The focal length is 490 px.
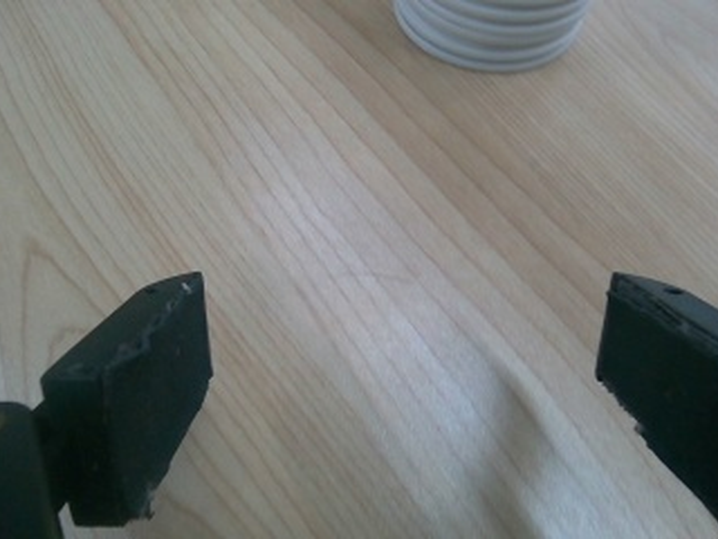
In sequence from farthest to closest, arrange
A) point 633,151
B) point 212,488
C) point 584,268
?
point 633,151 > point 584,268 > point 212,488

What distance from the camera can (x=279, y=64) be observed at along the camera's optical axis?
17.6 centimetres

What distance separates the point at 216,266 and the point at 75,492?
79 mm

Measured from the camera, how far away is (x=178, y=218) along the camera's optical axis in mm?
144

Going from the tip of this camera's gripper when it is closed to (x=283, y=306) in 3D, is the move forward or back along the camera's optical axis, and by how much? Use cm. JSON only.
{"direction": "forward", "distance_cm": 1.9}

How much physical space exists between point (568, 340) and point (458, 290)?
3.2cm

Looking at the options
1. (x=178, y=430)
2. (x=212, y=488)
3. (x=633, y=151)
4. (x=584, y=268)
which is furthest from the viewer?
(x=633, y=151)

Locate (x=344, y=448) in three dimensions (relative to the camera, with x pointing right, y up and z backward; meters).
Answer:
(-0.003, -0.042, -0.115)

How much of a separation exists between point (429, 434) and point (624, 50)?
6.49 inches

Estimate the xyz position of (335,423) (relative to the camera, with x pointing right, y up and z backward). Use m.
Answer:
(-0.006, -0.037, -0.118)

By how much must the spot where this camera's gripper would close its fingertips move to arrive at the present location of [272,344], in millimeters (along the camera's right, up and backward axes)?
(-32, -13, -14)

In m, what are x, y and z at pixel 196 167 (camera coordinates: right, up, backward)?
(-0.051, 0.032, -0.152)

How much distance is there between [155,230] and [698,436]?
135 millimetres

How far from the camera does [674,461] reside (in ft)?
0.249

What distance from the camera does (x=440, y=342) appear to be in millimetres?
129

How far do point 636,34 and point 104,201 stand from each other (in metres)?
0.204

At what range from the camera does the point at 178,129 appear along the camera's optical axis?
16.0 cm

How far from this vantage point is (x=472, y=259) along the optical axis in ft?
0.461

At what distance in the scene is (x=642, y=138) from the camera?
0.541ft

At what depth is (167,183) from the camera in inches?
5.88

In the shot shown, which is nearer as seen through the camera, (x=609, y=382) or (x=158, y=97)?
(x=609, y=382)

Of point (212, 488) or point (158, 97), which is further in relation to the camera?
point (158, 97)

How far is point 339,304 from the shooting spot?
5.22 inches

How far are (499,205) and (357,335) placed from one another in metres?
0.061

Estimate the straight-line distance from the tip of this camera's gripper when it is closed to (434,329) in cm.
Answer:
2.3

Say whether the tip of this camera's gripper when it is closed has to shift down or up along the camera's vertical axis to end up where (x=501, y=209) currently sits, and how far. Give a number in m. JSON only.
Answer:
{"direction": "up", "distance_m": 0.025}

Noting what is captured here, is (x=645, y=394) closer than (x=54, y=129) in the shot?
Yes
